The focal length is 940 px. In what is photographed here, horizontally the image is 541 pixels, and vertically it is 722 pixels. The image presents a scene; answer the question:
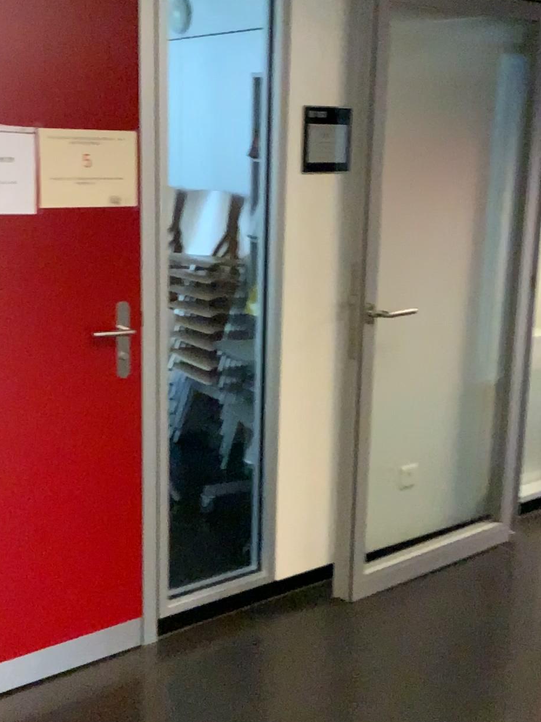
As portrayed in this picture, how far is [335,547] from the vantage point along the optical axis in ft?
11.1

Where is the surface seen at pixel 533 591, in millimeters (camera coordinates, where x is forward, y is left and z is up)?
(3476, -959, -842)

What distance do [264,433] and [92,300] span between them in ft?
2.56

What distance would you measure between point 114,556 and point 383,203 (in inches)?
58.0

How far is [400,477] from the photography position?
140 inches

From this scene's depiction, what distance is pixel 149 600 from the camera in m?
3.01

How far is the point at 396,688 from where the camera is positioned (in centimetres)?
283

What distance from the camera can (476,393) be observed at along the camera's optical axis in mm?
3759

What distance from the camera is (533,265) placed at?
12.1ft

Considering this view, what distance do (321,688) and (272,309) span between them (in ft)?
3.83

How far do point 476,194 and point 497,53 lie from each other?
0.52 meters

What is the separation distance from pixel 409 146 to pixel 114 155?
3.74 ft

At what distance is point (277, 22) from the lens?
2876 millimetres

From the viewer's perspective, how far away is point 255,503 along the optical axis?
326 centimetres

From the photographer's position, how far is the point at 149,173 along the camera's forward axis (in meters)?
2.69

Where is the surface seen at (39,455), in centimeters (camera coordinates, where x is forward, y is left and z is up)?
(267, 66, -27)

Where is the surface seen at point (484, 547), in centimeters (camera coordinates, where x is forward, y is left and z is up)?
(378, -85, -74)
